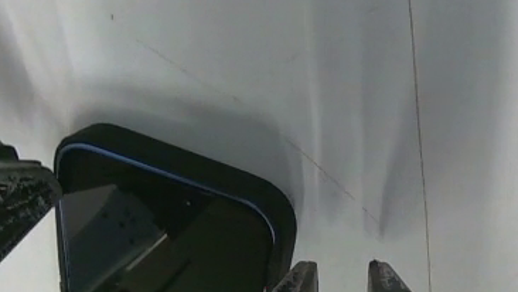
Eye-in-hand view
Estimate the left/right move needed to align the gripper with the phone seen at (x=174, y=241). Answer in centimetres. left: 5
